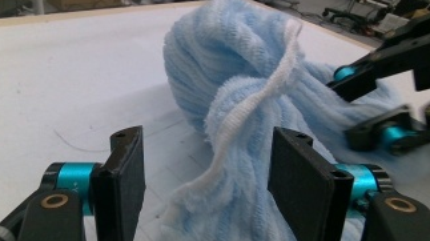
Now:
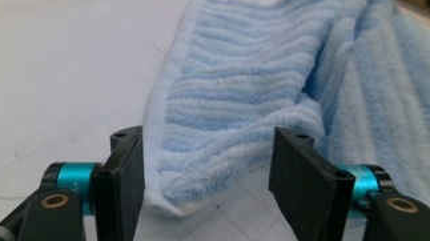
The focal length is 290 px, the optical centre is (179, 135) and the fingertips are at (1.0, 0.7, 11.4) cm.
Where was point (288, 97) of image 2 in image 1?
[283, 101]
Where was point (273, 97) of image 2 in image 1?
[274, 100]
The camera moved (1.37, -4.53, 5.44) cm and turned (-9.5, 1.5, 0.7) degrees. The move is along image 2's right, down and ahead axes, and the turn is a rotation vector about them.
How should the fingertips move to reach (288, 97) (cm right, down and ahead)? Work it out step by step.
Same point in image 1: (283, 101)
Lens distortion: small
Without the rotation = (283, 101) rotated by (9.5, -1.5, -0.7) degrees = (277, 50)
Parallax in y = 50 − 97 = -47 px
Pixels from centre = 50 − 135 = -85 px
Depth = (focal length × move down − pixels from centre × move ahead) ÷ parallax = (290 × (-4.53) − (-85) × 5.44) ÷ (-47) = (-1313.7 − (-462.4)) ÷ (-47) = -851.3 ÷ (-47) = 18.1 cm
Right of the camera = (x − centre x) × depth ÷ focal length = (288 − 179) × 18.1 ÷ 290 = 6.8 cm
Down from the camera = (y − centre y) × depth ÷ focal length = (97 − 135) × 18.1 ÷ 290 = -2.4 cm
From the fingertips = (right, down, depth) − fingertips = (6.8, -2.4, 18.1) − (1.0, 0.7, 11.4) = (5.8, -3.1, 6.7) cm
Between the fingers? no
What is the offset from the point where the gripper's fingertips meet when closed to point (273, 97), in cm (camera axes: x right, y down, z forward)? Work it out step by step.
Same point in image 1: (274, 100)
Lens distortion: small
Without the rotation = (274, 100) rotated by (9.5, -1.5, -0.7) degrees = (268, 49)
Parallax in y = 49 − 97 = -48 px
Pixels from centre = 49 − 135 = -86 px
Depth = (focal length × move down − pixels from centre × move ahead) ÷ parallax = (290 × (-4.53) − (-86) × 5.44) ÷ (-48) = (-1313.7 − (-467.84)) ÷ (-48) = -845.86 ÷ (-48) = 17.6 cm
Right of the camera = (x − centre x) × depth ÷ focal length = (273 − 179) × 17.6 ÷ 290 = 5.7 cm
Down from the camera = (y − centre y) × depth ÷ focal length = (97 − 135) × 17.6 ÷ 290 = -2.3 cm
From the fingertips = (right, down, depth) − fingertips = (5.7, -2.3, 17.6) − (1.0, 0.7, 11.4) = (4.7, -3.0, 6.2) cm
Between the fingers? no
